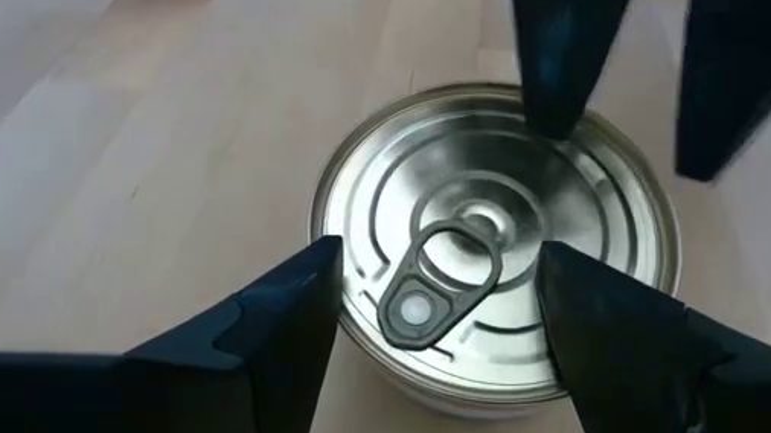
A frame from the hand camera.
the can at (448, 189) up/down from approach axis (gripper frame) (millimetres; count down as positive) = -14
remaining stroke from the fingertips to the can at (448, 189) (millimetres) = 10
